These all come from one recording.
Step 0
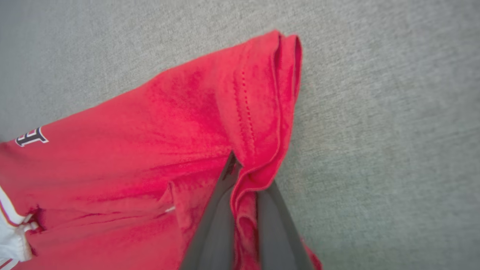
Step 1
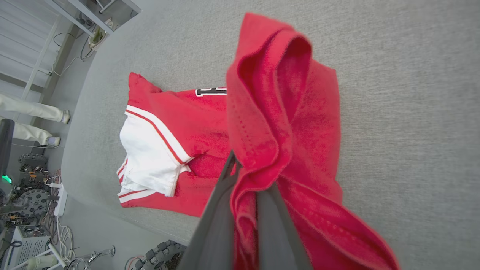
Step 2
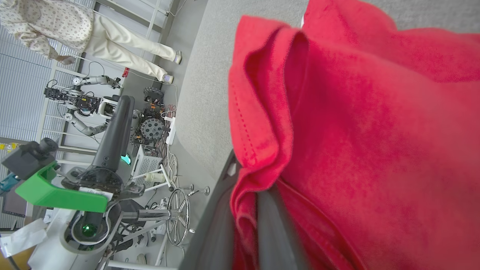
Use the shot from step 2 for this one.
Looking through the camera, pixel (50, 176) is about 20.1 cm away.
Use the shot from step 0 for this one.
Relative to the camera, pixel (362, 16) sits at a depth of 9.4 cm.
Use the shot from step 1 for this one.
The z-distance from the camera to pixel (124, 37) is 46.9 cm.
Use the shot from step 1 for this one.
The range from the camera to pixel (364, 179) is 14.6 cm.
